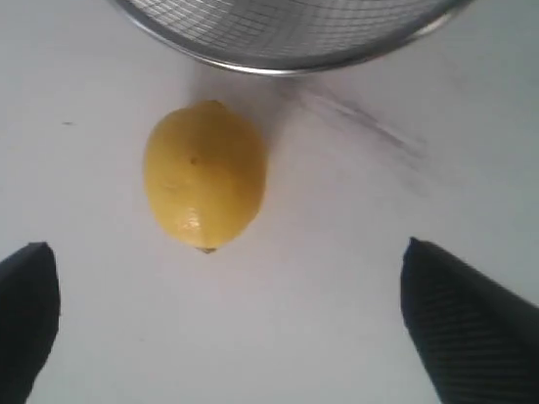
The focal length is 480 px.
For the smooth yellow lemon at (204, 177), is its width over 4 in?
No.
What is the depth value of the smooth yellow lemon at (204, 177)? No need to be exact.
0.20 m.
